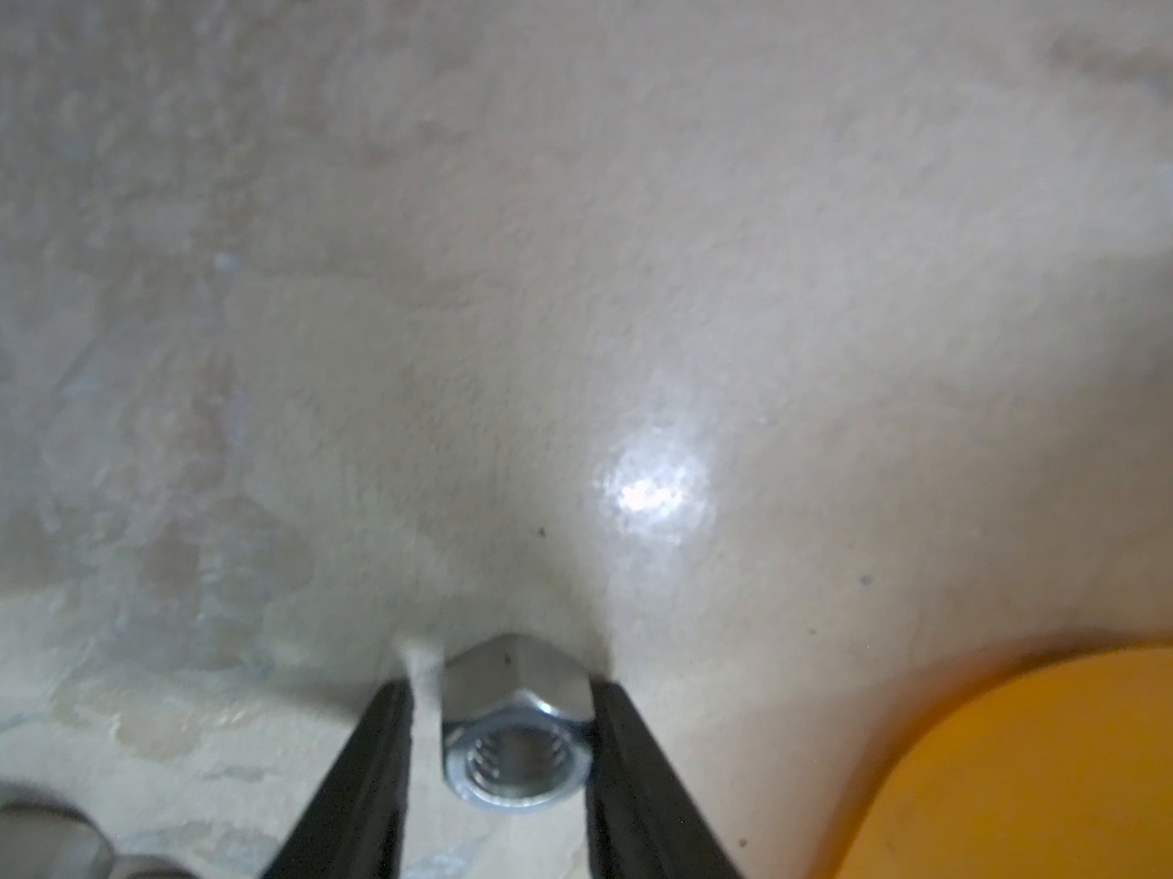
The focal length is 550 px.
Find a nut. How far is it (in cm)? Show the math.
Location: (516, 688)
Edge pixels: (443, 723), (593, 723)
Apparent span = 593 - 443 = 150 px
True span ≈ 2.2 cm
Depth = focal length * true span / apparent span = 550 * 2.2 / 150 = 8.1 cm
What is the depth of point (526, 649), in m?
0.086
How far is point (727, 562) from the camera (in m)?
0.085
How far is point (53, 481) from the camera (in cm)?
7.4
